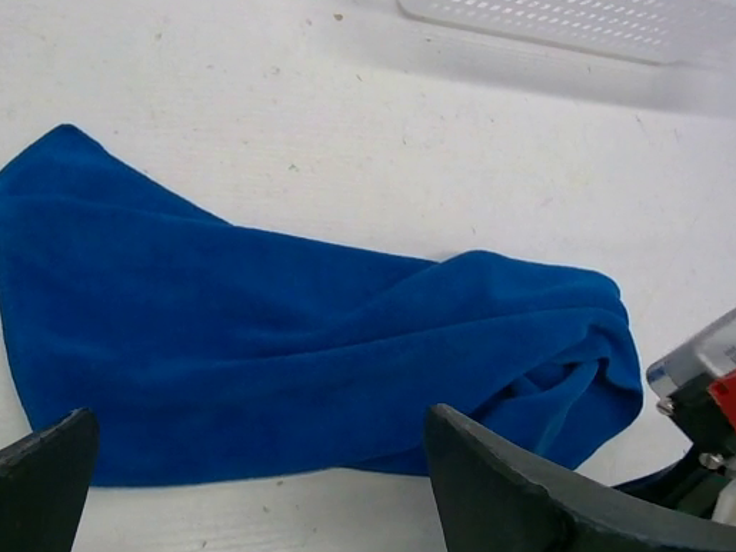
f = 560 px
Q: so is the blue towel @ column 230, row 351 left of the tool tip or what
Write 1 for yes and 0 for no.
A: 1
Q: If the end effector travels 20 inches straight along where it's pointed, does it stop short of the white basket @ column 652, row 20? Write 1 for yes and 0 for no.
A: 0
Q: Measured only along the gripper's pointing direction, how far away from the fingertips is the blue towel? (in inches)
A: About 4.3 inches
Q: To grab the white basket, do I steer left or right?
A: Right
